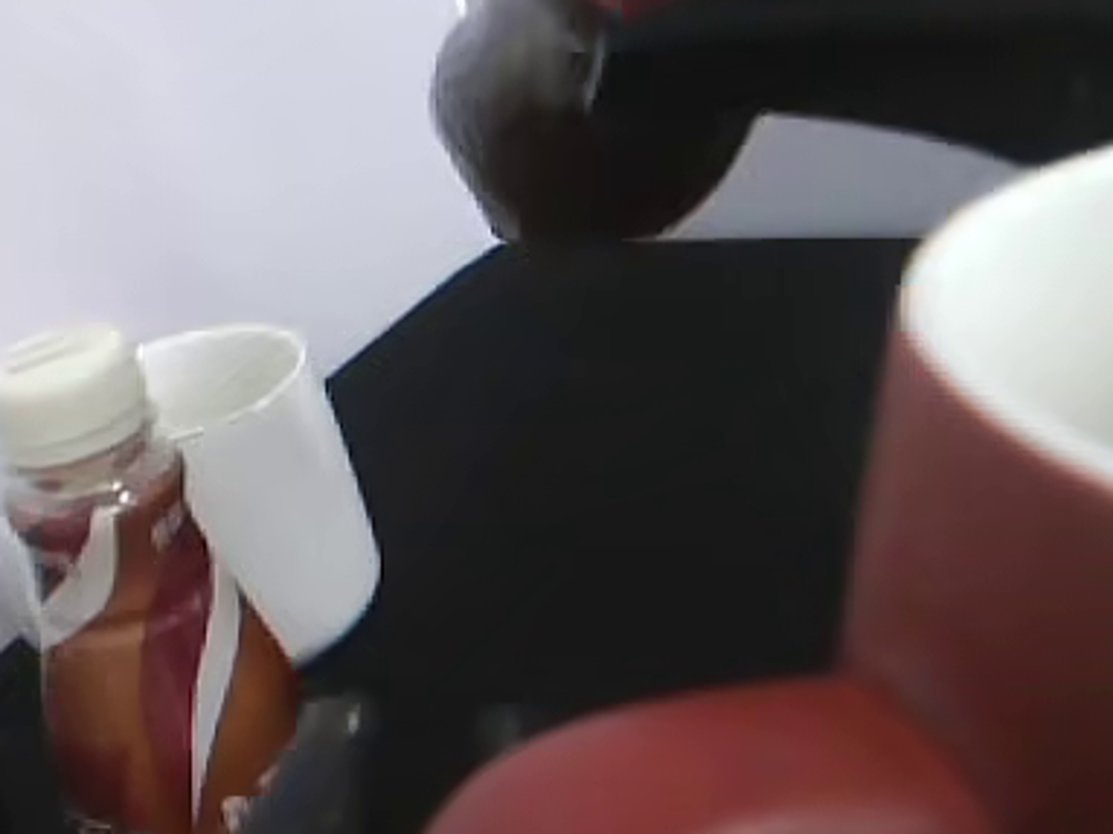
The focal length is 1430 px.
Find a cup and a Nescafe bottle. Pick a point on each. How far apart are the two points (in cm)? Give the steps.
Cup: at (245, 507), depth ≈ 41.5 cm
Nescafe bottle: at (167, 681), depth ≈ 28.9 cm
Difference across the image ≈ 2.8 cm
Depth difference = 41.5 - 28.9 = 12.6 cm
Distance = √(difference across the image² + depth difference²) = √(2.8² + 12.6²) = 12.9 cm
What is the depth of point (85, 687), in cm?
28.9
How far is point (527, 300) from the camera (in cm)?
64.9
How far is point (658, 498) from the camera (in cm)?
47.5
